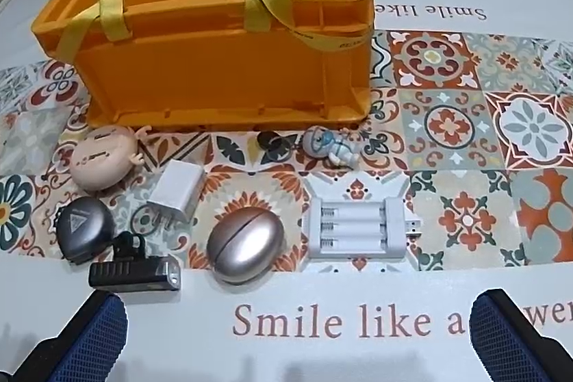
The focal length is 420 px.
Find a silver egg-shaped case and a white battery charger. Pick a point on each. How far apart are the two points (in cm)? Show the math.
Silver egg-shaped case: pixel (244, 240), depth ~ 30.6 cm
White battery charger: pixel (355, 226), depth ~ 32.9 cm
Offset across the image ~ 8.5 cm
Depth offset = 32.9 - 30.6 = 2.3 cm
Total distance = sqrt(offset across the image**2 + depth offset**2) = sqrt(8.5**2 + 2.3**2) = 8.8 cm
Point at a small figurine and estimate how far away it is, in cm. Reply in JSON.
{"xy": [331, 145], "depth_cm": 36.0}
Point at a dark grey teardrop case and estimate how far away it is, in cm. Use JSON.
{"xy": [81, 226], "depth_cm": 32.5}
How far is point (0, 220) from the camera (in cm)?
36.7
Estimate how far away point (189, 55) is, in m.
0.333
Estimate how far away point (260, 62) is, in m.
0.340
